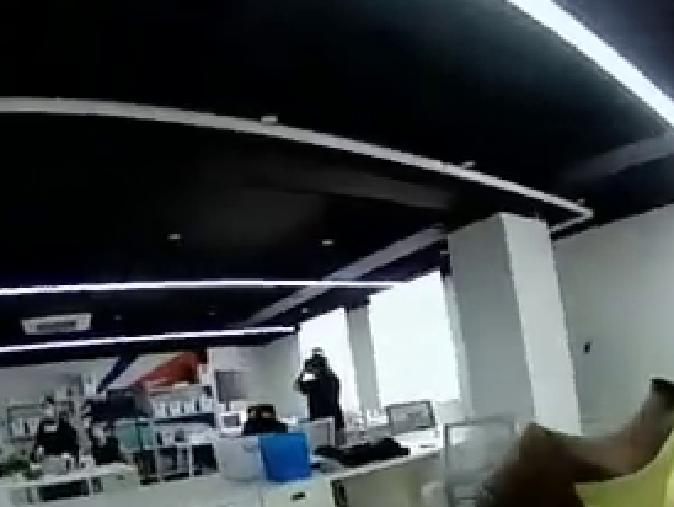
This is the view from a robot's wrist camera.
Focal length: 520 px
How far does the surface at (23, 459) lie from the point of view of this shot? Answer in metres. roughly 4.051 m
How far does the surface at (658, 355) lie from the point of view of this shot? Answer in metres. roughly 4.119 m
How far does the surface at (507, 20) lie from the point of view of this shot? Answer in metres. roughly 2.404 m
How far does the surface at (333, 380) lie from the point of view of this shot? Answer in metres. roughly 4.492 m
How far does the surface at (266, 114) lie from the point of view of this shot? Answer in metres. roughly 2.693 m
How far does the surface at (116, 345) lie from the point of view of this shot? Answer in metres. roughly 6.281 m
